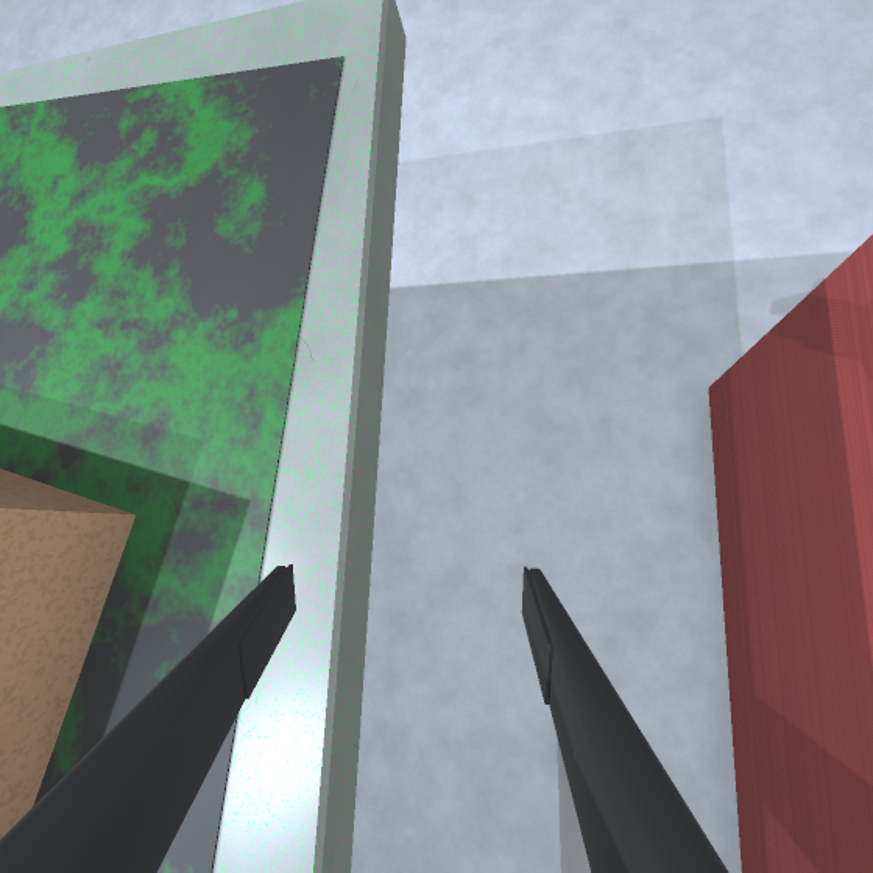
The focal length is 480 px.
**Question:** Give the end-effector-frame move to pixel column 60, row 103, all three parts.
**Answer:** 7.5 inches to the left, 6.9 inches up and 6.4 inches forward.

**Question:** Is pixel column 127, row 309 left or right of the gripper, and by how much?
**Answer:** For pixel column 127, row 309: 5.1 inches to the left.

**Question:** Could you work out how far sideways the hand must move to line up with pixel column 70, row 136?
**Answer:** 7.0 inches to the left, approximately.

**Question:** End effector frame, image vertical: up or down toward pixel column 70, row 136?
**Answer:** Up from the camera's view.

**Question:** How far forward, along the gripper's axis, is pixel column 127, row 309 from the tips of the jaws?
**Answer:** That'd be 4.0 inches.

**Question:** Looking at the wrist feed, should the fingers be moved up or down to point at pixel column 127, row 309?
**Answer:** I'd say up.

